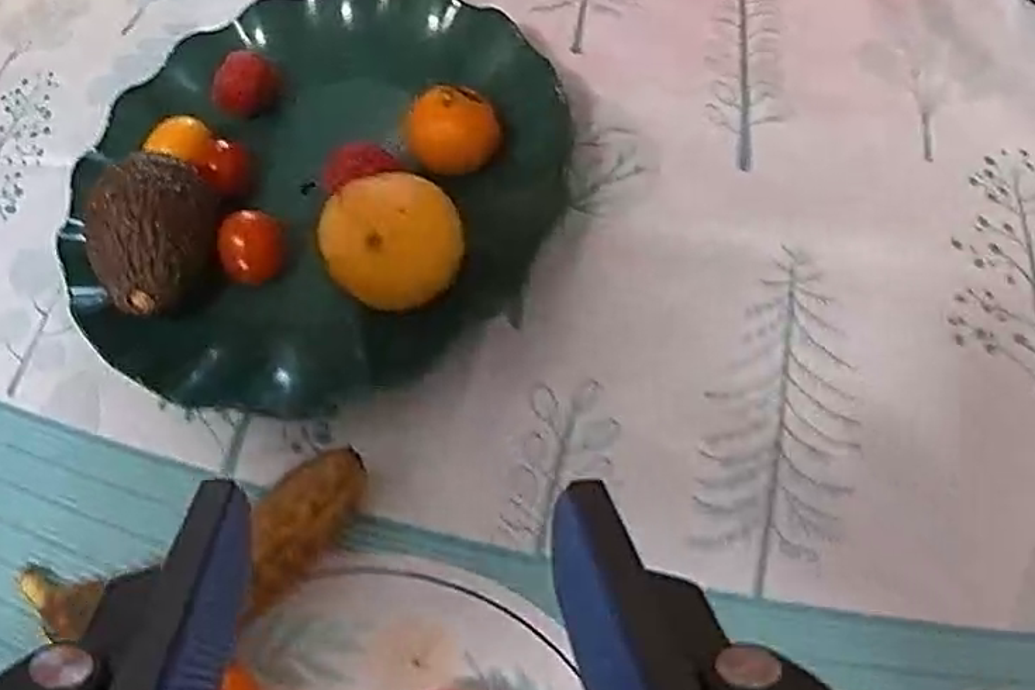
[request] If this picture were rotated 180 degrees, would the brown rough fruit seen at (151, 214) end up to the left or right of the orange seen at (448, 126)?
[reply] right
[request] If you could just squeeze the leaf-patterned plate seen at (292, 348) through an opening, would the brown rough fruit seen at (151, 214) make it through that same opening?
[reply] yes
[request] To push the brown rough fruit seen at (151, 214) away from the yellow fruit seen at (393, 240), which side of the brown rough fruit seen at (151, 214) does my hand go on, right or left, from the camera's view?
[reply] right
